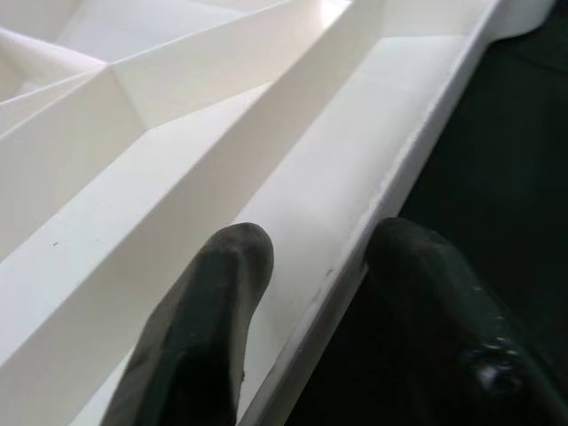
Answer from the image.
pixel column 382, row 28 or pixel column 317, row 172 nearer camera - Pixel column 317, row 172.
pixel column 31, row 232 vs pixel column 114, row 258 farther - Pixel column 31, row 232.
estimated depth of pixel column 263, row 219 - 13.7 centimetres.
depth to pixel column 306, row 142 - 15.7 centimetres.
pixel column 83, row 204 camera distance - 15.7 centimetres.
